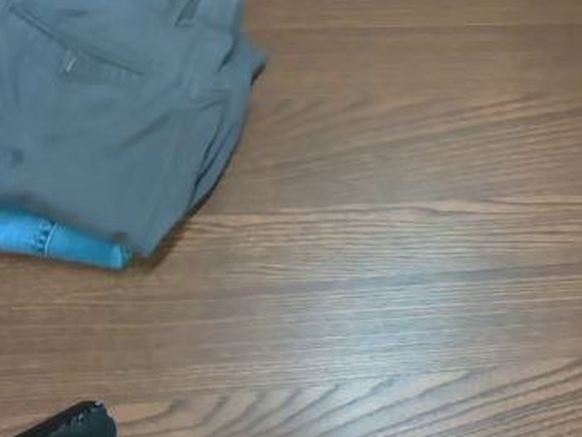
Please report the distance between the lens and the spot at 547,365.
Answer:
The depth is 45.6 centimeters.
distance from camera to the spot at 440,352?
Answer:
Looks like 46.4 centimeters.
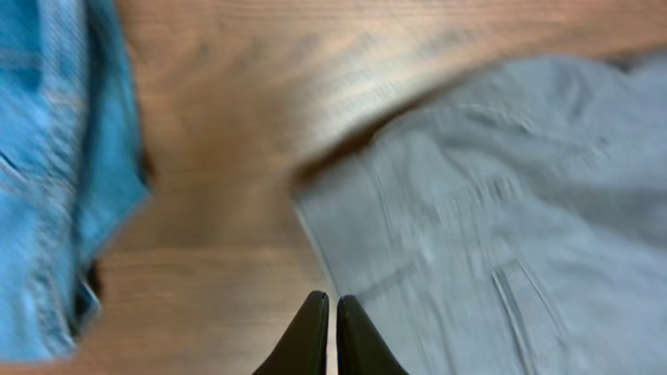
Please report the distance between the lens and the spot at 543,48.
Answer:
The depth is 20.8 centimeters.
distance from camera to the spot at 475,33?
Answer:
Looks like 20.2 centimeters.
